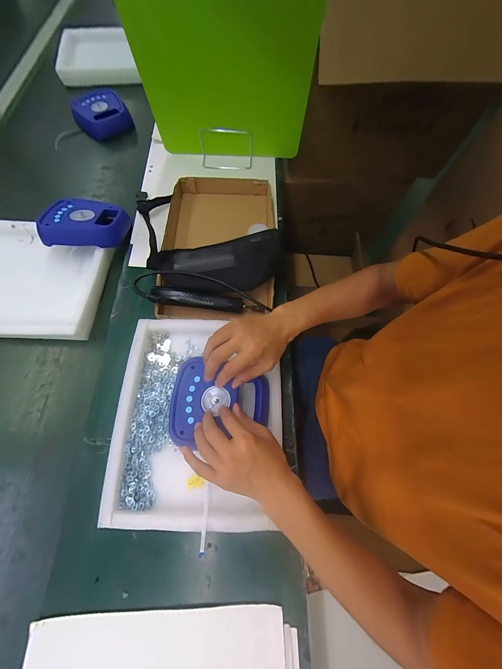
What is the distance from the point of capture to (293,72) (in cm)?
58.4

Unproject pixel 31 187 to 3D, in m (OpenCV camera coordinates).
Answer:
(-0.786, -0.528, 0.842)

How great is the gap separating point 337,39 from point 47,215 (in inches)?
26.98

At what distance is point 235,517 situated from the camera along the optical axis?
37.7 cm

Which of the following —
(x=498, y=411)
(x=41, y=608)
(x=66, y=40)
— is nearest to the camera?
(x=498, y=411)

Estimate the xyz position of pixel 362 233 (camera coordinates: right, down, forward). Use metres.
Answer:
(0.616, -0.556, 1.262)

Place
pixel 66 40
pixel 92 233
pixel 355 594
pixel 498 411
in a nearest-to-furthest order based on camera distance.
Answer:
pixel 498 411, pixel 355 594, pixel 92 233, pixel 66 40

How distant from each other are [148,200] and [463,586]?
0.90 metres

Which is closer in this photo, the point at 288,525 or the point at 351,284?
the point at 288,525

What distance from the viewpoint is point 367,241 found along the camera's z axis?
4.278ft

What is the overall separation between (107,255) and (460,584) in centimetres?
78.2

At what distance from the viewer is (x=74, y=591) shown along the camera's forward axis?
36.3 centimetres

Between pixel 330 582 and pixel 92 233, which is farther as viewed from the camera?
pixel 92 233

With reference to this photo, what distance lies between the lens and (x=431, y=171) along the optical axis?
1.06m

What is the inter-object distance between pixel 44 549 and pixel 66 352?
34.4 cm

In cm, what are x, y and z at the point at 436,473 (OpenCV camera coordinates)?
(21.4, 16.0, 26.2)

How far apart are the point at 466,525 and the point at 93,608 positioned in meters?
0.53

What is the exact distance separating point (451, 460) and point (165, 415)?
42.0cm

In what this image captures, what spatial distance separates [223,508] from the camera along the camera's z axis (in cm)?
38.3

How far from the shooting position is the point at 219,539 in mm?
395

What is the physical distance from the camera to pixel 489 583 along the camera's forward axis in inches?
8.45

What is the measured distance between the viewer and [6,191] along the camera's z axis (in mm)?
818

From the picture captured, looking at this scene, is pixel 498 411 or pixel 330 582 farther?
pixel 330 582
